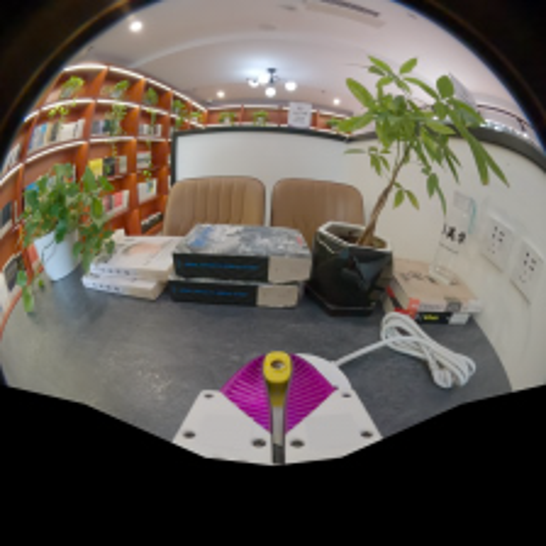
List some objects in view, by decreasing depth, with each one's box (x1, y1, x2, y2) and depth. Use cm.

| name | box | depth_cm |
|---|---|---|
| green potted tree | [254, 110, 268, 127] | 360.0 |
| green leafy plant | [219, 112, 236, 124] | 359.5 |
| green leafy plant | [173, 100, 190, 129] | 255.6 |
| brown leather chair | [271, 178, 363, 249] | 81.6 |
| brown leather chair | [163, 176, 266, 236] | 77.8 |
| white book | [90, 236, 183, 283] | 34.5 |
| white book | [83, 273, 166, 300] | 30.9 |
| thick black book | [173, 224, 312, 283] | 29.1 |
| black plant pot | [307, 222, 392, 317] | 28.6 |

